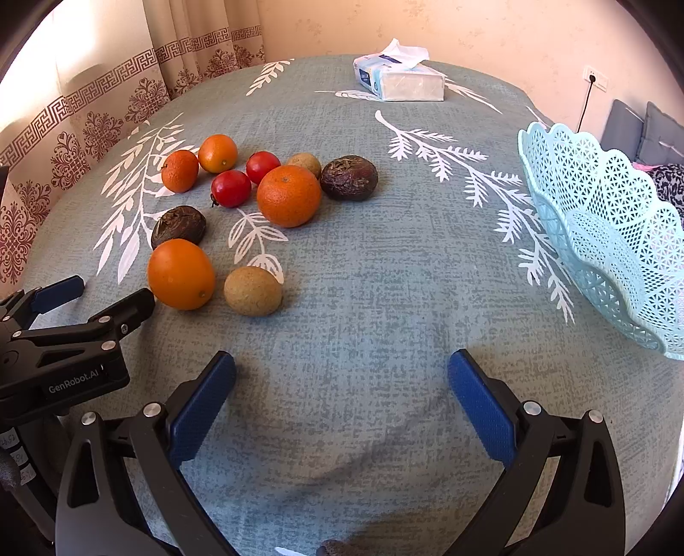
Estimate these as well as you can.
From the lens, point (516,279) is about 5.0 inches away.
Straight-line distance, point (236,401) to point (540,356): 5.8 inches.
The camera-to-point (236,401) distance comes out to 4.0 inches.
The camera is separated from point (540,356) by 4.0 inches.
